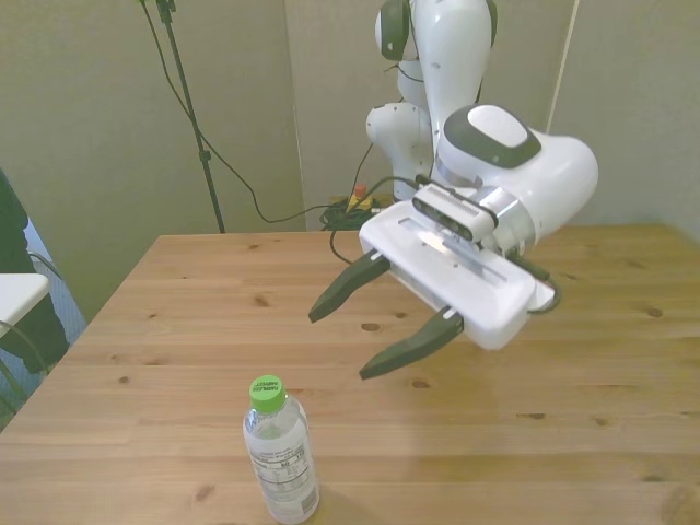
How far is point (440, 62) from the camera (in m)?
0.600
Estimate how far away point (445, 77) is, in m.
0.607
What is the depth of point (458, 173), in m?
0.480
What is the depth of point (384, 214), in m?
0.482
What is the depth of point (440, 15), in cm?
58.3
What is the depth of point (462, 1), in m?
0.572
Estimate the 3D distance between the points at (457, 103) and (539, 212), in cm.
26.7
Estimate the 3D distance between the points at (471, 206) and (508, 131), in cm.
9.7
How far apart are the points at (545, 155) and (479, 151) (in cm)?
7.2
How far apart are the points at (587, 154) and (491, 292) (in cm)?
21.2
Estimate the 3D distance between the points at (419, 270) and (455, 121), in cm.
17.8
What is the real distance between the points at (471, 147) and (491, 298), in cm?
17.3
